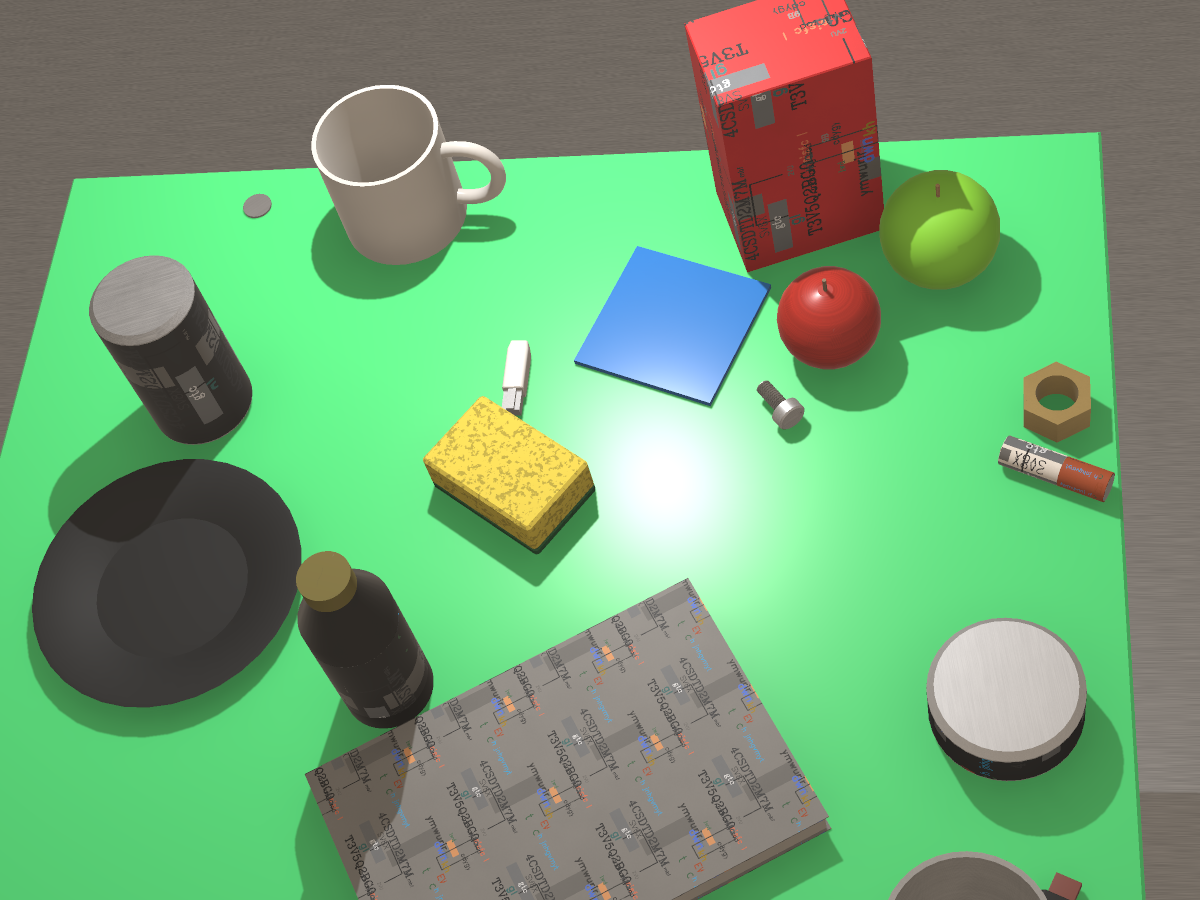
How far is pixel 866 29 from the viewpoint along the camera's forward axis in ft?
8.42

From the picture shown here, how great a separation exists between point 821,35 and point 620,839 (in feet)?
1.56

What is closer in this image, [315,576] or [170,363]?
[315,576]

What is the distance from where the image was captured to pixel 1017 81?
248.2 centimetres

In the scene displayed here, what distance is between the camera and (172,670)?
1231 millimetres

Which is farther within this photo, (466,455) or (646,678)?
(466,455)

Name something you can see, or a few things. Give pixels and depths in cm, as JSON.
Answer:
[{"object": "plug", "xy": [516, 376], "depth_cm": 129.7}, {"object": "tile", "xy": [673, 325], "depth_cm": 130.8}]

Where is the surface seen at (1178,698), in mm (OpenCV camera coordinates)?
(573, 246, 2044)

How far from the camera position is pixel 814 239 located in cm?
131.4

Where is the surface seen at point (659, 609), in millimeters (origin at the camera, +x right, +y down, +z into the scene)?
(34, 92, 1188)

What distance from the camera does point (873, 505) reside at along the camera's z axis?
1222mm

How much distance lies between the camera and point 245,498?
50.57 inches

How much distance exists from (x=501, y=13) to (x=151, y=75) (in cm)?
47.3

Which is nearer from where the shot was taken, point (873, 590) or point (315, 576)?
point (315, 576)

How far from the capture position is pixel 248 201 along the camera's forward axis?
1.43m

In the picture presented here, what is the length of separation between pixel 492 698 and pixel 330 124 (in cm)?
41.1

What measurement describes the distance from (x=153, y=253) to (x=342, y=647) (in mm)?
422

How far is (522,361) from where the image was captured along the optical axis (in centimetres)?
130.2
